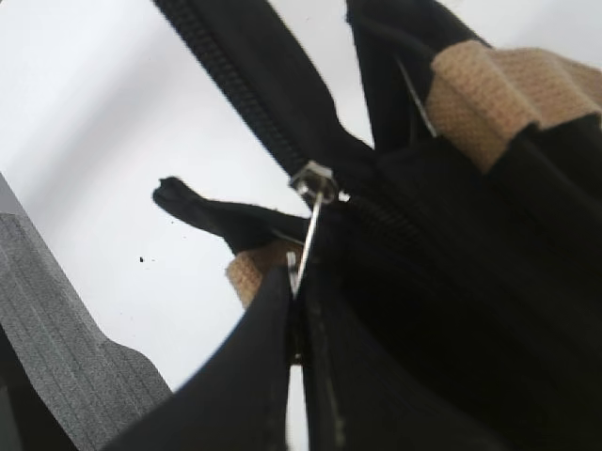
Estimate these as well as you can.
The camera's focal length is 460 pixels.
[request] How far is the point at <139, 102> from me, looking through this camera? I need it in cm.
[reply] Around 41.1 cm
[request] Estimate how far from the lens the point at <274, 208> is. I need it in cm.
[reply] Around 34.2 cm
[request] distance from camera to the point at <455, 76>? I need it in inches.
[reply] Around 4.4 in
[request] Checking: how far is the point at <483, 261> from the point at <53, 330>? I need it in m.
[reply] Around 1.599 m
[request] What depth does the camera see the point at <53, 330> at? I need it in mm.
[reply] Around 1438 mm
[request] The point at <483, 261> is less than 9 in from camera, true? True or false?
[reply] True
